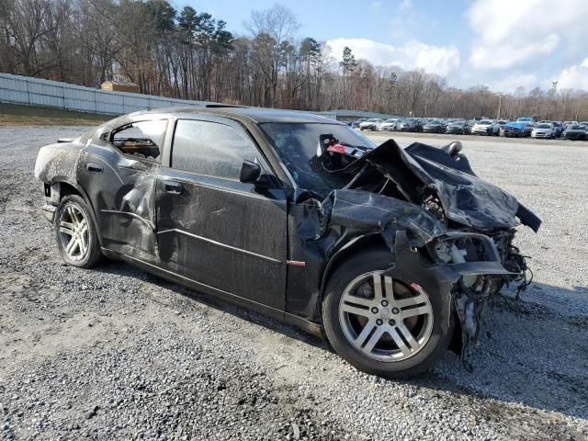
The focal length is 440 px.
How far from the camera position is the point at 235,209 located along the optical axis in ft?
10.5

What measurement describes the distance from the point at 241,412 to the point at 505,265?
2289 mm

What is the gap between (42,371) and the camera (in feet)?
9.11

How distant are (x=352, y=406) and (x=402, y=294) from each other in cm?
73

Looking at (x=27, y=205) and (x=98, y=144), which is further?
(x=27, y=205)

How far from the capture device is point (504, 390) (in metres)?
2.73

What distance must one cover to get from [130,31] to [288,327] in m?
70.5

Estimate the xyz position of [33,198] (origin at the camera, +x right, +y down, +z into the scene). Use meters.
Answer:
(-4.39, -0.36, 7.37)

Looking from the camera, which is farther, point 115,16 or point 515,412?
point 115,16

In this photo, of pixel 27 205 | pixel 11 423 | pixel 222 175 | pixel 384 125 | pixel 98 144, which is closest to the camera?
pixel 11 423

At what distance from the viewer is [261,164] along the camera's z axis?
3195 millimetres

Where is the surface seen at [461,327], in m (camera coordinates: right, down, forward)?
(1.00, 0.64, 2.61)

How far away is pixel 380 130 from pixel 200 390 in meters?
49.1

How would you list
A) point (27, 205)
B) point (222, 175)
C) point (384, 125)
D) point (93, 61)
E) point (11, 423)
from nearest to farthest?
point (11, 423), point (222, 175), point (27, 205), point (384, 125), point (93, 61)

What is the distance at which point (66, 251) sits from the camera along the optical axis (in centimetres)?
462

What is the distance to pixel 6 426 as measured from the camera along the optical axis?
2.28 metres

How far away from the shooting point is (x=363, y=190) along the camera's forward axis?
10.0ft

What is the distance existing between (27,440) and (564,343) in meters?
3.60

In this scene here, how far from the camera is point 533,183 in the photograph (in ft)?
36.5

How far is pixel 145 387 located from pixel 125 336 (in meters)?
0.70

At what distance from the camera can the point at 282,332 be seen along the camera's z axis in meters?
3.37

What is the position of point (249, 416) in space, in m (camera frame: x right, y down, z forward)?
(-0.25, 1.09, 2.43)

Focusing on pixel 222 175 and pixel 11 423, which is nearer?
pixel 11 423
